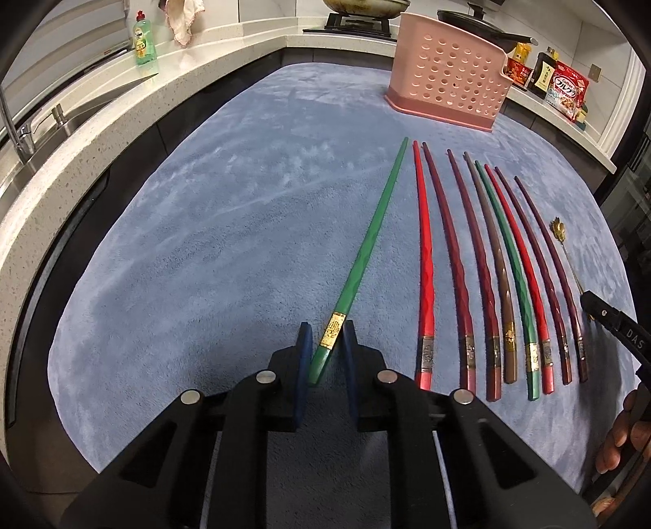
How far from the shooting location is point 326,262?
0.482ft

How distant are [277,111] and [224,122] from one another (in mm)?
64

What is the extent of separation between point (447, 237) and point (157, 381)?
0.206 meters

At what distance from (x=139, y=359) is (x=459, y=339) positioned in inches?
7.28

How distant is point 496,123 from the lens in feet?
1.100

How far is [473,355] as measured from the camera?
0.117 meters

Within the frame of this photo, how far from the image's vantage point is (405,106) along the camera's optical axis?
0.276 metres

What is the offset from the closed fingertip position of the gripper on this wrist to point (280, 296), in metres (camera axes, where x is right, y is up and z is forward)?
(-0.025, 0.017, 0.003)

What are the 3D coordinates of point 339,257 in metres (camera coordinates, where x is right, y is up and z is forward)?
(0.008, 0.004, 0.150)

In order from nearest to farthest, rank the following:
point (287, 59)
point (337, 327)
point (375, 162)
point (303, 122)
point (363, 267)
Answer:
point (337, 327) → point (363, 267) → point (375, 162) → point (303, 122) → point (287, 59)

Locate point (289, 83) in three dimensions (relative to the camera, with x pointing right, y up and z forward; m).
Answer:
(-0.059, 0.286, 0.318)

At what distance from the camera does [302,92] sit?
0.293 m

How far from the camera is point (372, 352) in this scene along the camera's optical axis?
0.094 meters

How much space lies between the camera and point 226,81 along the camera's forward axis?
0.331m

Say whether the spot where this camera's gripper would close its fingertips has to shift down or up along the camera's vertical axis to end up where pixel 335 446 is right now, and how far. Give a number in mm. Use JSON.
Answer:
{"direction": "down", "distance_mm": 51}

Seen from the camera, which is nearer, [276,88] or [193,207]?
[193,207]

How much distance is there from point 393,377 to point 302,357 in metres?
0.035

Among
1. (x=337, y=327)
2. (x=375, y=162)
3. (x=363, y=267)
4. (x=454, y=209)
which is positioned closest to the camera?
(x=337, y=327)

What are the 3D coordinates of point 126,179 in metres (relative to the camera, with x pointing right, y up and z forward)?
(-0.231, 0.098, 0.208)

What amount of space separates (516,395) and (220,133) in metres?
0.343

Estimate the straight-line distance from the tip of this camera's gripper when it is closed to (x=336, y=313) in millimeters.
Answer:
10

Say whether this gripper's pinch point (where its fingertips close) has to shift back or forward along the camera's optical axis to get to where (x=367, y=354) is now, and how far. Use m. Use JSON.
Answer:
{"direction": "back", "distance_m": 0.038}

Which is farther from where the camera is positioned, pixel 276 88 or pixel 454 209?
pixel 276 88

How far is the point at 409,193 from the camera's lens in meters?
0.186

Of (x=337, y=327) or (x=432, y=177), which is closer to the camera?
(x=337, y=327)

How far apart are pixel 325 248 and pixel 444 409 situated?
0.112 m

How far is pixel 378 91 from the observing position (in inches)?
12.49
